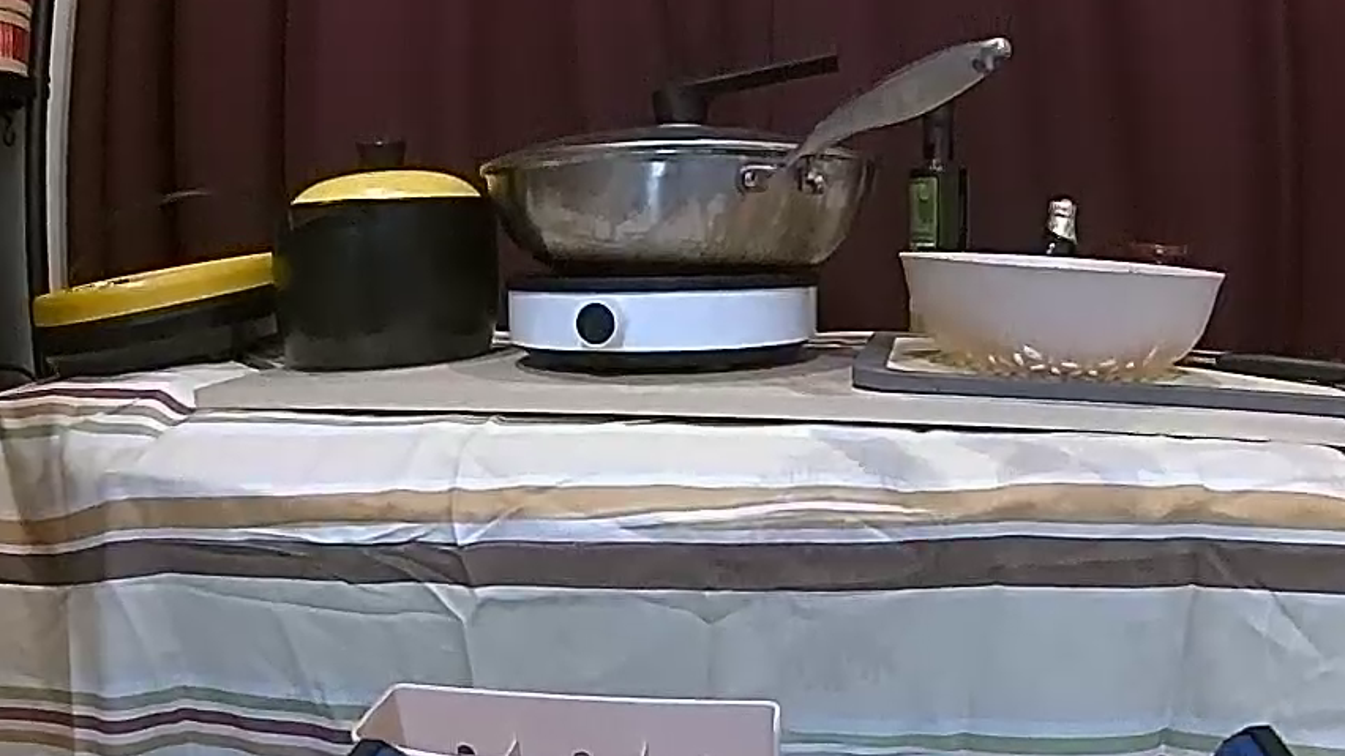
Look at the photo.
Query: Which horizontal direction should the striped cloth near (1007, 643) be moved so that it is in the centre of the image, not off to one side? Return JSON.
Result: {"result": "left"}
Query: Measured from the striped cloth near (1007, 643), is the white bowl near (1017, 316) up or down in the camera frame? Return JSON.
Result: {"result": "up"}
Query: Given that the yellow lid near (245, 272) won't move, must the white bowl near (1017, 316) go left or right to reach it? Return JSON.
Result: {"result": "left"}
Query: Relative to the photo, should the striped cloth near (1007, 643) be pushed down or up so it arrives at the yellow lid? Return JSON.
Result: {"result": "up"}
